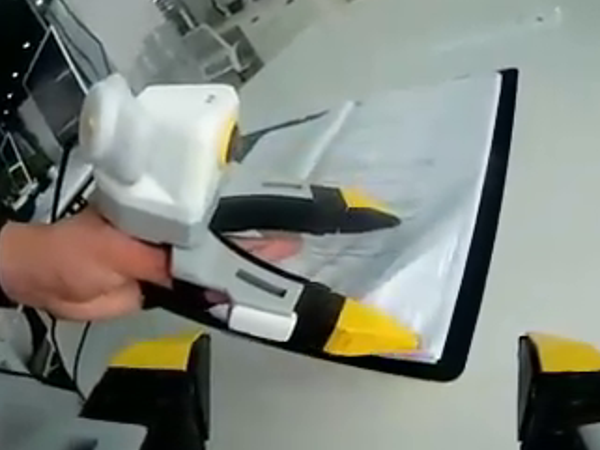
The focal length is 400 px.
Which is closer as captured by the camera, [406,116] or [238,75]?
[406,116]

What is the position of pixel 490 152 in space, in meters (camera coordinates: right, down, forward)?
(0.150, -0.055, 0.282)

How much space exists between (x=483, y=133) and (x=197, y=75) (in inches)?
145.57

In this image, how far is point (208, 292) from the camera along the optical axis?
196 millimetres

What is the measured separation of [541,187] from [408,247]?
102mm

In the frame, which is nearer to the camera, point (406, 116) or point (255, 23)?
point (406, 116)

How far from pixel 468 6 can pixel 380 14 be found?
0.940 feet

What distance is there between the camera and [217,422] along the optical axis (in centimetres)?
25.9

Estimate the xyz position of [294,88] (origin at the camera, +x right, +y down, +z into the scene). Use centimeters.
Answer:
(-1.4, -24.9, 69.4)

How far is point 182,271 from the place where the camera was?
0.628 ft

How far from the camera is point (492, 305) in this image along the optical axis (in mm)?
203

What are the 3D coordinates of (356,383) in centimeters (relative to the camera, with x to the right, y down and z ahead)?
(3.1, 9.6, 22.2)

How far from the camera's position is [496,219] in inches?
9.40

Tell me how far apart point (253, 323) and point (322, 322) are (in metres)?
0.03

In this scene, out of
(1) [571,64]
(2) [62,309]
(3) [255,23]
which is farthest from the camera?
(3) [255,23]

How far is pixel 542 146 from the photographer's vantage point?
25.3 centimetres

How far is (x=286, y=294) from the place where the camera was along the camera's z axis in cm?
19.7

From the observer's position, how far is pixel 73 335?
509 mm

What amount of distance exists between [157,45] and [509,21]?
395.8 centimetres

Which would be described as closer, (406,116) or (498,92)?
(498,92)

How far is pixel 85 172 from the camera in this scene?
626 millimetres

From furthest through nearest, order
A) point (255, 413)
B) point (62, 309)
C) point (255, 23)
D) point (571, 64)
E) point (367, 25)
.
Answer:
point (255, 23) → point (367, 25) → point (571, 64) → point (255, 413) → point (62, 309)

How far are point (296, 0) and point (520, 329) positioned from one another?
2.78m
